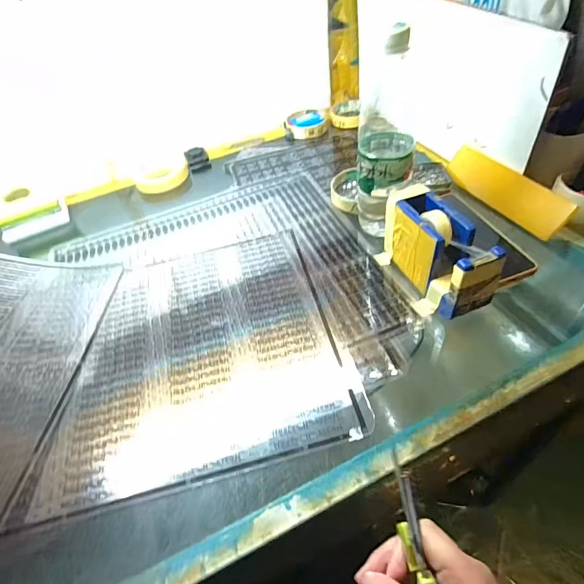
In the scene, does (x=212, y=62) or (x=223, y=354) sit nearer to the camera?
(x=223, y=354)

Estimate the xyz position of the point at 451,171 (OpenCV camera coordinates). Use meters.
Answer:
(0.241, -0.183, 0.554)

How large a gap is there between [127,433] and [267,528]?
0.152m

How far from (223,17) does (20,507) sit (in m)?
0.949

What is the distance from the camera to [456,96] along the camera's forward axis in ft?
1.746

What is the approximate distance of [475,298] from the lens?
35.6 centimetres

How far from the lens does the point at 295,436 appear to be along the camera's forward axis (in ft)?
1.043

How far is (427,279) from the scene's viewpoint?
0.383 meters

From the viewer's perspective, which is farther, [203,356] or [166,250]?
[166,250]

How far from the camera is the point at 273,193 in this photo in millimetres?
581

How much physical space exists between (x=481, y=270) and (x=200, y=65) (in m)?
0.819

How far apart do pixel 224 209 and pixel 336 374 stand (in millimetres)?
335

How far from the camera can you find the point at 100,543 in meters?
0.283

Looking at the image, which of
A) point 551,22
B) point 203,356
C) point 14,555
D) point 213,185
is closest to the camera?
point 14,555

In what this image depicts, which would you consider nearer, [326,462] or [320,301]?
[326,462]

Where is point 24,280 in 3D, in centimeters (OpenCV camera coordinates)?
(-35.2, -1.6, 49.4)

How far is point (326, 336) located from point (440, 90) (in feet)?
1.424

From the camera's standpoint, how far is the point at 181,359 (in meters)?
0.387

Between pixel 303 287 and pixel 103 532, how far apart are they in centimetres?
28.8

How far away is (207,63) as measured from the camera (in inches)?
33.37

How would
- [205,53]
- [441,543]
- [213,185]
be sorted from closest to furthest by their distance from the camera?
[441,543] < [213,185] < [205,53]

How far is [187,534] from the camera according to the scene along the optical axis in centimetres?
28.3

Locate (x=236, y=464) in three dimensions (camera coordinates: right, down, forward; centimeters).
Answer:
(-4.6, 14.4, 31.1)
